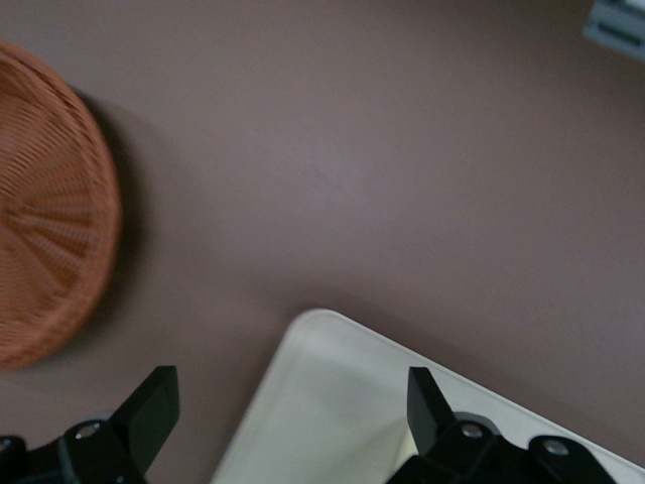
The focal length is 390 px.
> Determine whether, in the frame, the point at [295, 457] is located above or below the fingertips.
Below
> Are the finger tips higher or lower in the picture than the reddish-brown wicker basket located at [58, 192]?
Lower
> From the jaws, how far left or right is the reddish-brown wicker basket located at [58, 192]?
24.0 cm left
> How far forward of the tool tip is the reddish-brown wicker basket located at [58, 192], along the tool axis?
Roughly 22.2 cm
